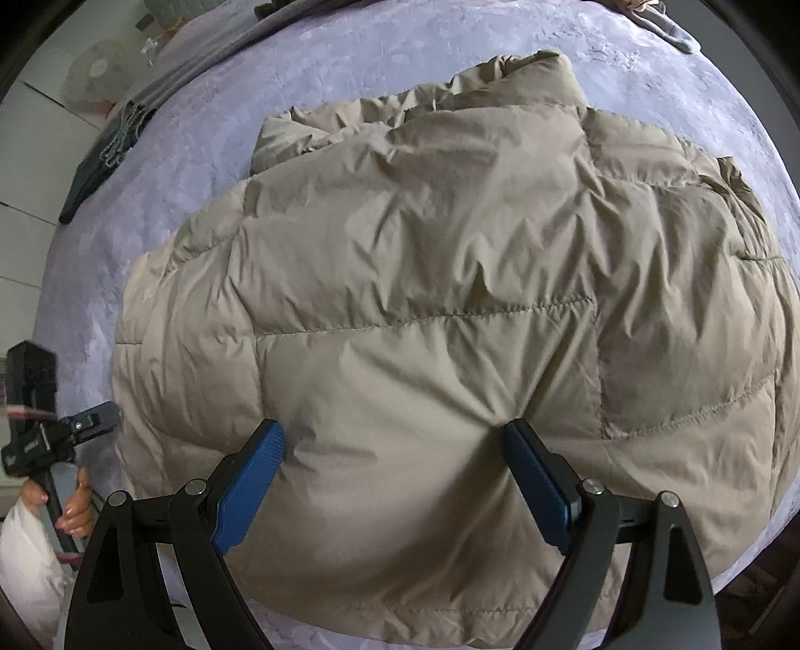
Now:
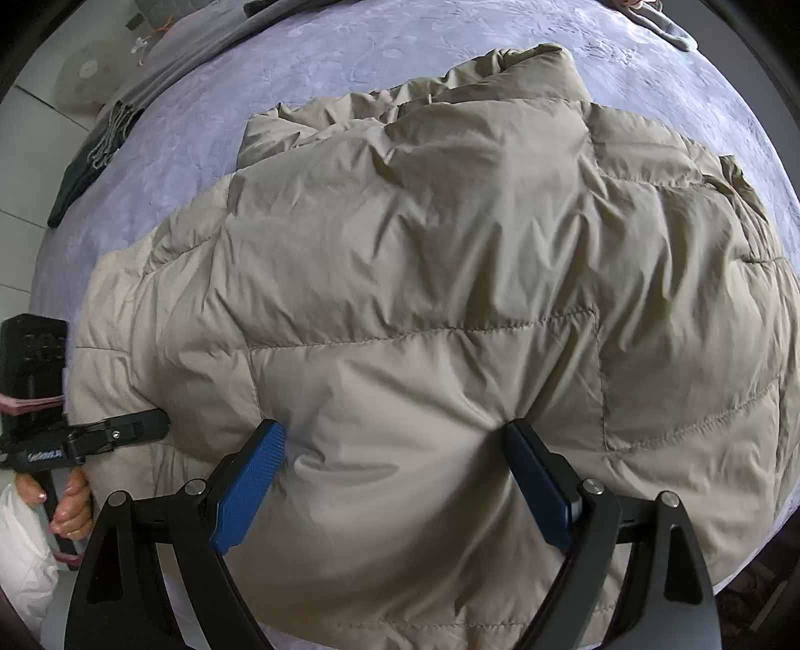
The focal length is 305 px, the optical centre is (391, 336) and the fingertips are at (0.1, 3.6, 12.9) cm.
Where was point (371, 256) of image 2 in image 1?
[372, 246]
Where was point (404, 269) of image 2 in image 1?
[401, 258]
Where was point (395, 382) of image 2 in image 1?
[392, 367]
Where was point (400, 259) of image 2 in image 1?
[398, 248]
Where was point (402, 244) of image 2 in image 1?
[401, 235]
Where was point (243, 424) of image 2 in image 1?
[246, 408]
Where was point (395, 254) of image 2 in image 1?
[394, 244]
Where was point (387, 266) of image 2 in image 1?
[386, 255]
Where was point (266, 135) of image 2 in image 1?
[280, 137]
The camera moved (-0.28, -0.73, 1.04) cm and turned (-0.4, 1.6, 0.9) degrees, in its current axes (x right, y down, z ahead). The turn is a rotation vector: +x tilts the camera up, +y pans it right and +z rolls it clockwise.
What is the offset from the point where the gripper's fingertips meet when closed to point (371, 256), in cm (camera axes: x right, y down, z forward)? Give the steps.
Match in image 1: (372, 246)
Lens distortion: too large to triangulate
Depth by eye ≈ 11.2 cm
Right of the camera = (x - centre x) * depth / focal length = (371 - 391) * 11.2 / 305 = -0.7 cm
Down from the camera = (y - centre y) * depth / focal length = (256 - 336) * 11.2 / 305 = -2.9 cm
Offset = (right, down, depth) - fingertips = (-0.7, -2.9, 11.2) - (0.1, 3.6, 12.9) = (-0.8, -6.5, -1.7) cm
Is that point where the fingertips would close? no
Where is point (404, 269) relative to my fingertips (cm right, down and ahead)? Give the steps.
Match in image 1: (401, 258)
Lens distortion: too large to triangulate
Depth by eye ≈ 11.2 cm
Right of the camera = (x - centre x) * depth / focal length = (404 - 391) * 11.2 / 305 = 0.5 cm
Down from the camera = (y - centre y) * depth / focal length = (269 - 336) * 11.2 / 305 = -2.5 cm
Offset = (right, down, depth) - fingertips = (0.5, -2.5, 11.2) - (0.1, 3.6, 12.9) = (0.4, -6.1, -1.7) cm
Is that point where the fingertips would close? no
